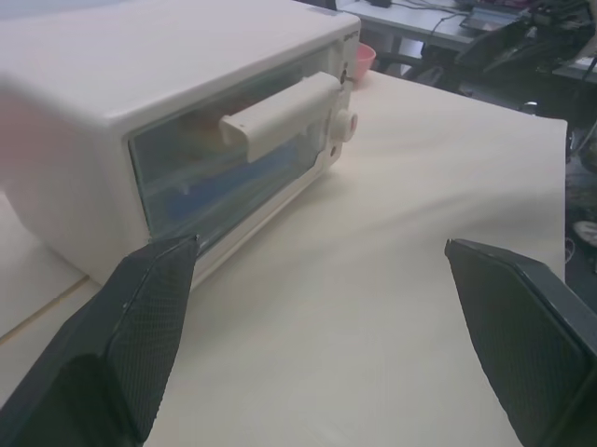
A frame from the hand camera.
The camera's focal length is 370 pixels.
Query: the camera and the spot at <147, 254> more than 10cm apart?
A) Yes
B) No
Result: B
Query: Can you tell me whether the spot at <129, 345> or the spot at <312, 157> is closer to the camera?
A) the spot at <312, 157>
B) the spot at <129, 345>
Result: B
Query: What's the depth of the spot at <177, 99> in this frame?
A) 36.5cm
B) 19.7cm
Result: B
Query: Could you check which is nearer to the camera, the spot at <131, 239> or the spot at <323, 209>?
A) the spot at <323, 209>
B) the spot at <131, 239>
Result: B
